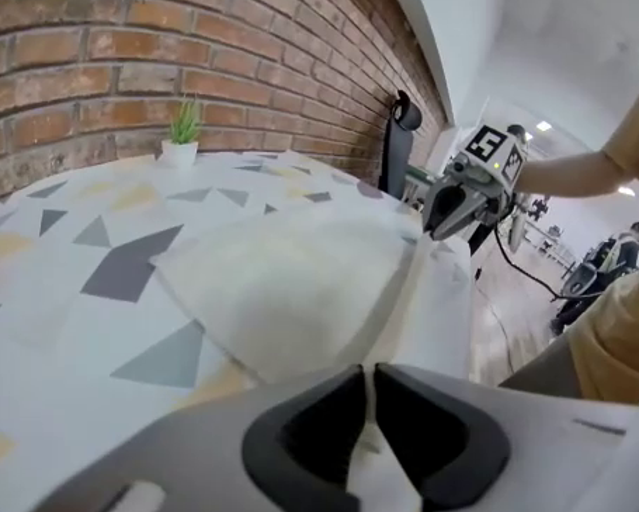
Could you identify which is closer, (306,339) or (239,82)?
(306,339)

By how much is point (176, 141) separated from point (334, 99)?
1.845ft

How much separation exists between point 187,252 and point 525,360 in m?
2.080

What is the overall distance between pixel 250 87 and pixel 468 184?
0.521m

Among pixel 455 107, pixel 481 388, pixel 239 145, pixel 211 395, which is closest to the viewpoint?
pixel 481 388

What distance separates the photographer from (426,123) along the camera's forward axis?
5.025ft

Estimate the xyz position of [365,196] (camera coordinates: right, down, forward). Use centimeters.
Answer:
(10.9, -14.5, 48.8)

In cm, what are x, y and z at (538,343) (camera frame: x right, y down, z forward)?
(200.4, 83.1, 122.7)

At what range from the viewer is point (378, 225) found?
0.366 m

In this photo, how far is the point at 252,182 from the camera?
382mm

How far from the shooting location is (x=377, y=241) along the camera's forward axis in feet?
1.032

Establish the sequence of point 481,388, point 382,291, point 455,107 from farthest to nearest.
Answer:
point 455,107 > point 382,291 > point 481,388

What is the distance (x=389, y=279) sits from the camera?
24.2cm

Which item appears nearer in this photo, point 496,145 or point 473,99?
point 496,145

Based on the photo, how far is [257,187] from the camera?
14.40 inches

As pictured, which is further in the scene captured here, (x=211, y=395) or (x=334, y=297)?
(x=334, y=297)

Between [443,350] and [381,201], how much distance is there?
0.388 m

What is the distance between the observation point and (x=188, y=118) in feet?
1.088

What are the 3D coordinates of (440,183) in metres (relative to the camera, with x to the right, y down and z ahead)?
(0.197, -0.124, 0.305)

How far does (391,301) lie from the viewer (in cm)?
21.0

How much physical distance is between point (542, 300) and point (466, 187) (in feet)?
11.402

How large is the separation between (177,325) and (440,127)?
9.268 feet

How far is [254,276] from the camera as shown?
0.642ft
